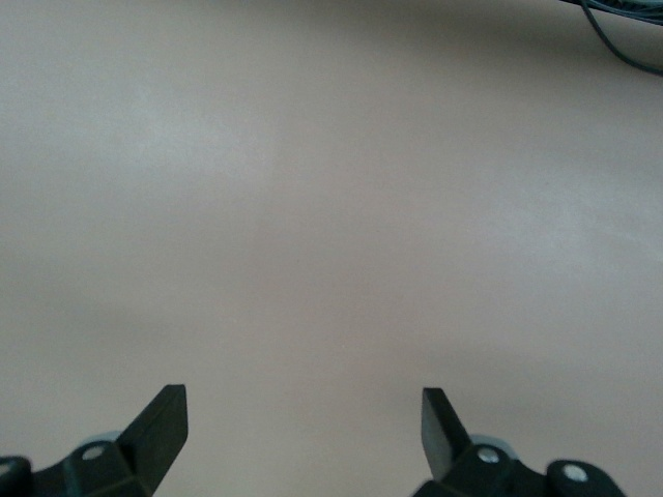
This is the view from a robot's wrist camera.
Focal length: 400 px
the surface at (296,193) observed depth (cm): 56
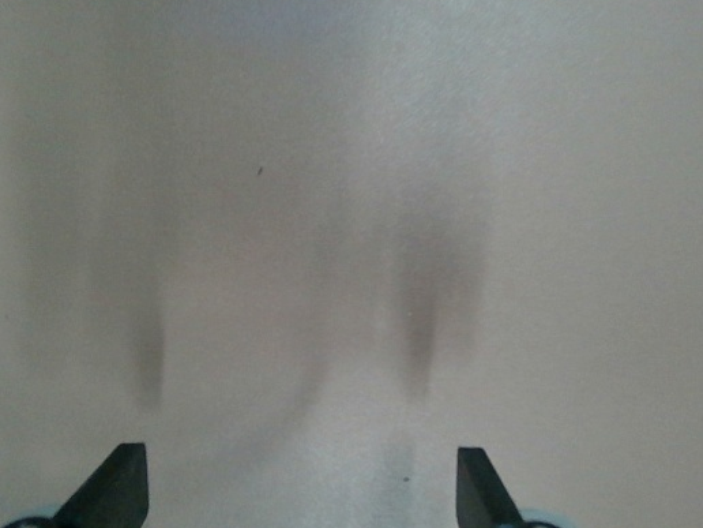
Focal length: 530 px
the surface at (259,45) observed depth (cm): 17
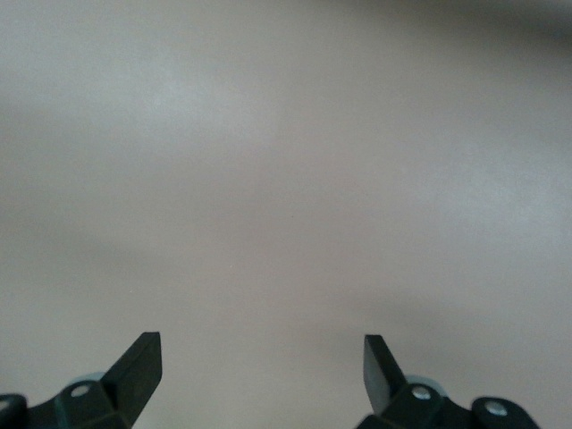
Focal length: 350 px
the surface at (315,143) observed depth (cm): 52
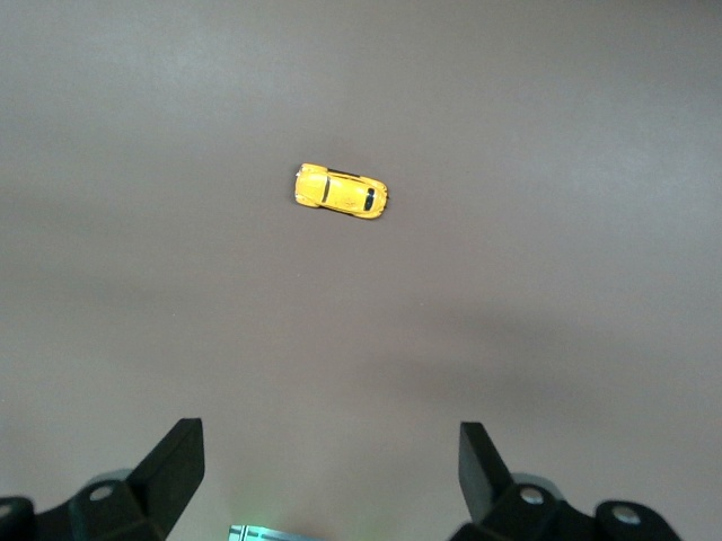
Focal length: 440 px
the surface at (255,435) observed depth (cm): 59
